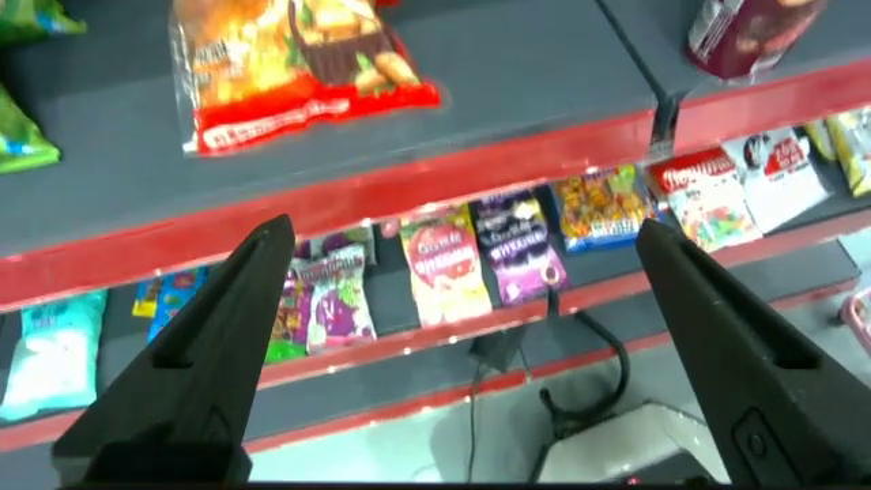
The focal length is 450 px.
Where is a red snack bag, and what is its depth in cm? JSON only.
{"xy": [289, 63], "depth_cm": 29.0}
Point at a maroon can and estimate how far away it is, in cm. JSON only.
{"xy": [745, 31], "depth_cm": 29.2}
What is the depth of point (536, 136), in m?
0.32
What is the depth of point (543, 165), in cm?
32.9
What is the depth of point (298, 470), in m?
1.02
